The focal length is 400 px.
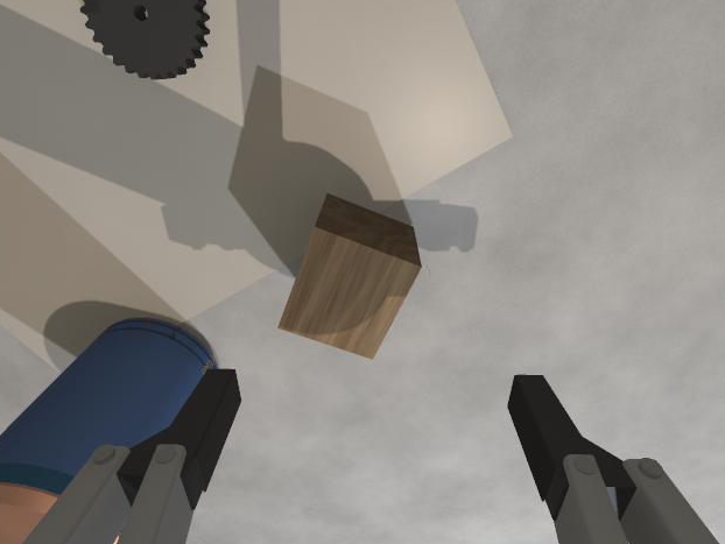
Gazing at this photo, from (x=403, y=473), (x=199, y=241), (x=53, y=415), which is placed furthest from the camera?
(x=403, y=473)

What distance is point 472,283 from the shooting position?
0.219 meters

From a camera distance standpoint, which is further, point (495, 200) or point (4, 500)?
point (495, 200)

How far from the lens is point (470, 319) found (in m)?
0.230

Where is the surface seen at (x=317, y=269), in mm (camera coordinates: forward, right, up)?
(167, -18, 1)

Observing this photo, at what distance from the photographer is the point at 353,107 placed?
17.8 centimetres

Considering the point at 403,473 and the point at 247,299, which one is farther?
the point at 403,473

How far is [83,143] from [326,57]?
0.121 m

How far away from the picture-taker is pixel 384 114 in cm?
17.9

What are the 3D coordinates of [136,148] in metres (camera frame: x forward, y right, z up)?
(0.190, -0.106, 0.058)

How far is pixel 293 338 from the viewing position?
0.791 ft

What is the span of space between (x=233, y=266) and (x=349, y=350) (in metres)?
0.081

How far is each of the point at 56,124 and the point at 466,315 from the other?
224 millimetres

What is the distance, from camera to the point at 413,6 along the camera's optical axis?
0.524 ft

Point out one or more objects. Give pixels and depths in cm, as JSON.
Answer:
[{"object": "gear", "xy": [152, 36], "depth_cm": 16.0}, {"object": "block", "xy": [352, 277], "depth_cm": 16.8}, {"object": "can", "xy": [90, 415], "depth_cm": 17.1}]

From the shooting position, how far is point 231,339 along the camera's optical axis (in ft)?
0.797

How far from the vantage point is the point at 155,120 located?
0.184 m

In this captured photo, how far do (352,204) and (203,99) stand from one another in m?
0.080
